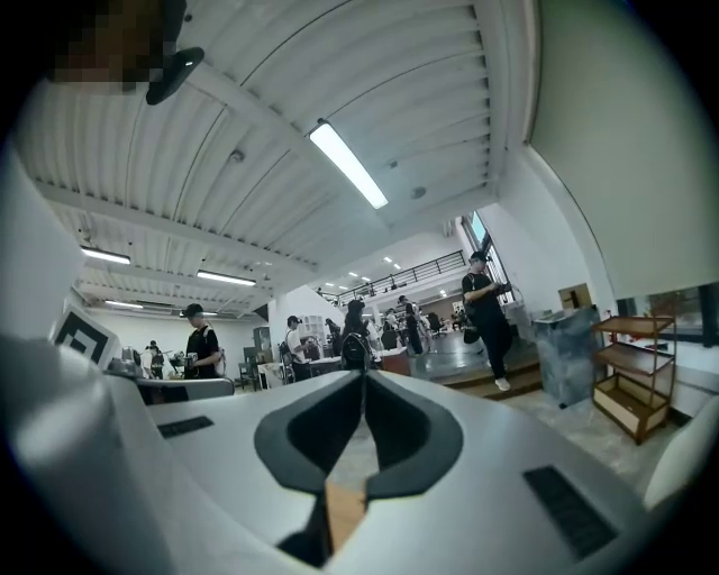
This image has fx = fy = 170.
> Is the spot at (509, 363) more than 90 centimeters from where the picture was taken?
yes
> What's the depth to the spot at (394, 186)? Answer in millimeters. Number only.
2053
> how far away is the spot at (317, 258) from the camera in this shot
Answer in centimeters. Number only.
350.6
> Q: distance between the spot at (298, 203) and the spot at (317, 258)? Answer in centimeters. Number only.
159.0
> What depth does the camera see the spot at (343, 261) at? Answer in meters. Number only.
3.447
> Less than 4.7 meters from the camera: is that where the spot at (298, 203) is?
yes
